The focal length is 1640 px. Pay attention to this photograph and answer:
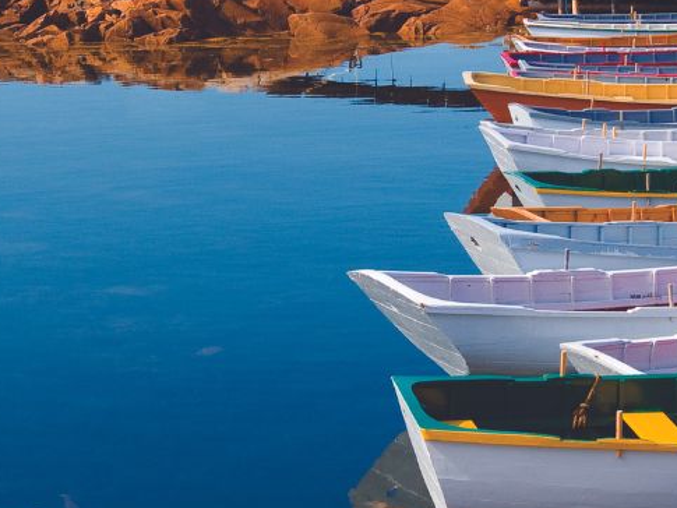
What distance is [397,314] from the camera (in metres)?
13.0

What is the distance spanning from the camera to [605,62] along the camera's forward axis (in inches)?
956

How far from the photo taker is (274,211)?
20445 mm

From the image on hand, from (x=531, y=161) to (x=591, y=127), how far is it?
1.50 meters

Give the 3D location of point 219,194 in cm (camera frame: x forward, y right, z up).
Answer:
(2148, -153, 78)

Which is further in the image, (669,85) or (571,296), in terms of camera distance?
(669,85)

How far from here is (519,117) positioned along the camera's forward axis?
19.7 m

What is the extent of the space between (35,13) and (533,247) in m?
27.5

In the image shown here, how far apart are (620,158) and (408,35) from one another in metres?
20.4

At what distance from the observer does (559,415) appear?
11367 millimetres

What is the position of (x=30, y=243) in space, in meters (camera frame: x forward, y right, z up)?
(19.05, -3.50, 0.13)

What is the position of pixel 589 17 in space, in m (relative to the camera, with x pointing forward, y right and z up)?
(29.34, 4.54, 4.28)

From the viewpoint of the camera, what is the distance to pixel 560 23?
28.7 meters

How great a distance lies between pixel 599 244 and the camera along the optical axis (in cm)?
1409

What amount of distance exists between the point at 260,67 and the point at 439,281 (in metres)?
21.4

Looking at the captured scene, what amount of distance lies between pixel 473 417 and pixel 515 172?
6400mm

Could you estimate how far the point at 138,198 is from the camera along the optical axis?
21333mm

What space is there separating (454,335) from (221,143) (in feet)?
42.9

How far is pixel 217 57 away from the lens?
116ft
